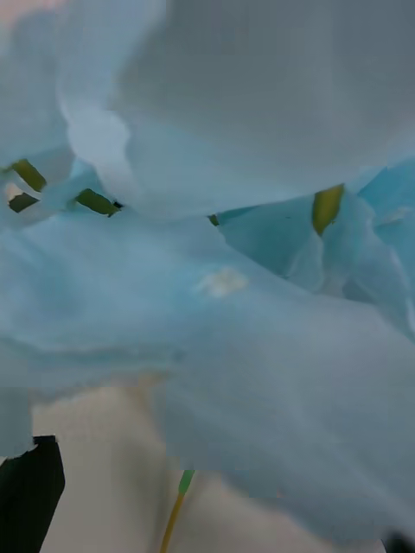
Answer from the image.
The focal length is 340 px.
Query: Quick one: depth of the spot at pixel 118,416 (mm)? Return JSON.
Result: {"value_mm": 147}
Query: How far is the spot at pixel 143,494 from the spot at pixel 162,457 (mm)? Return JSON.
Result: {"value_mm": 20}
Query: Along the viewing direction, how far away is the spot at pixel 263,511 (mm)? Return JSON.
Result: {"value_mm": 139}
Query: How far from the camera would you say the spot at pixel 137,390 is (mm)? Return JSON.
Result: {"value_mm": 145}
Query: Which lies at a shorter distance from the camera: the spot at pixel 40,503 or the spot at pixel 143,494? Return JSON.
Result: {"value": "spot at pixel 40,503"}
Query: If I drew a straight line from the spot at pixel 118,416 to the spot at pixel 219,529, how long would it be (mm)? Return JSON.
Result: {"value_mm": 64}
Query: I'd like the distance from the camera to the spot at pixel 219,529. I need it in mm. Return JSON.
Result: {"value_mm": 142}
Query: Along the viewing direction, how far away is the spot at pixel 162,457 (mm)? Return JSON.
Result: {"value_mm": 145}
